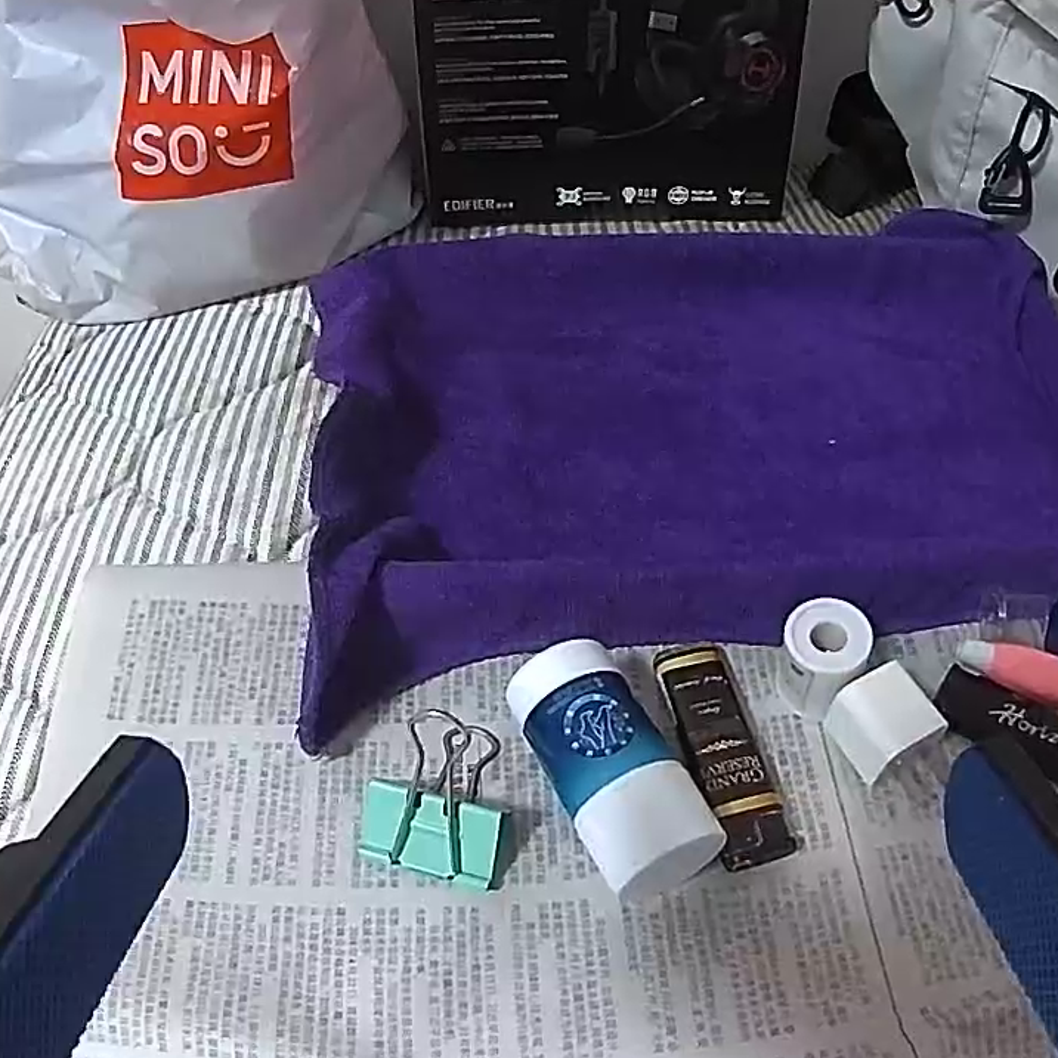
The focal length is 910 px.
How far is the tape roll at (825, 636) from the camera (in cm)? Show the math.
Physical size ≈ 3.4 cm
Edges: (786, 686), (859, 609)
Size in pixels = sqrt((859 - 786)^2 + (686 - 609)^2) = 106 px
Depth = focal length * physical size / size in pixels = 910 * 3.4 / 106 = 29.2 cm
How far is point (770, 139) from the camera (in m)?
0.482
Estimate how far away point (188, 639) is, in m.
0.310
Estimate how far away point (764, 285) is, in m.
0.439
